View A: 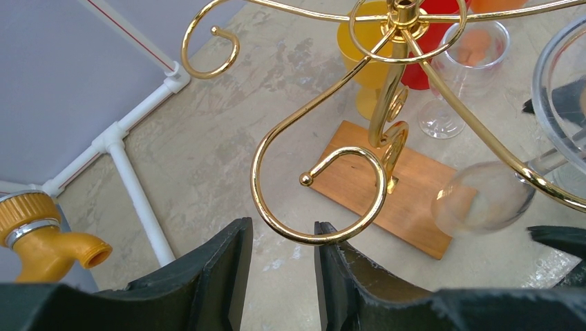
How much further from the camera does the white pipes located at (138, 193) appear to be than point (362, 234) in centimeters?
10.0
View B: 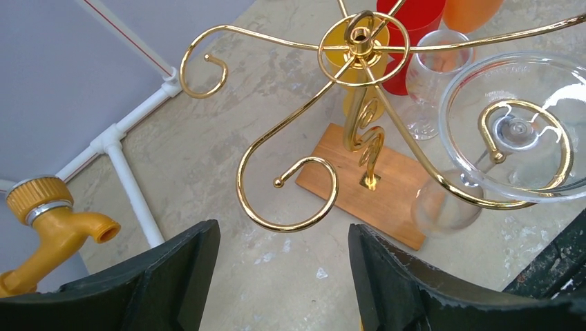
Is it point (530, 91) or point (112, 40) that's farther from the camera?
point (112, 40)
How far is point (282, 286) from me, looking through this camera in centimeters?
46.4
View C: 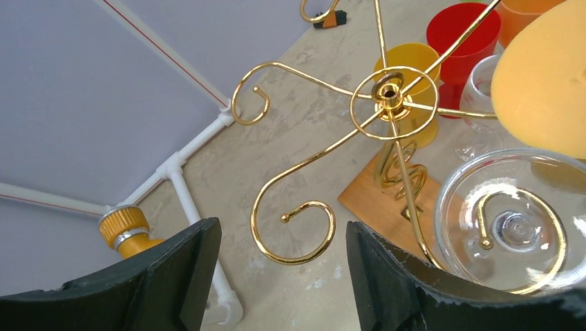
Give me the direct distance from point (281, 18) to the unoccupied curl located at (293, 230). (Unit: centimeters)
45.6
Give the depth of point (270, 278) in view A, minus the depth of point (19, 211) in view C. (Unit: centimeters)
-8.2
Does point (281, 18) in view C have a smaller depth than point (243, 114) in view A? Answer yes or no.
no
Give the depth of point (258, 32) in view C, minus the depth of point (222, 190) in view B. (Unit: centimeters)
9.7
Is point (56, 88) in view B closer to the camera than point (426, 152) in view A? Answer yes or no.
no
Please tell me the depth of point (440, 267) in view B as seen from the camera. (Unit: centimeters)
41.8
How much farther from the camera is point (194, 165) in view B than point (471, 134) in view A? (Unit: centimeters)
13.9
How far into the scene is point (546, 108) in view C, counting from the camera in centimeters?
12.9
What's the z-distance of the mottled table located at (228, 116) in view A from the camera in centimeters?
55.4
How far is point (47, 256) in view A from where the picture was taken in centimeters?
20.1
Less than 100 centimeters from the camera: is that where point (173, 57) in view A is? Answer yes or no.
yes
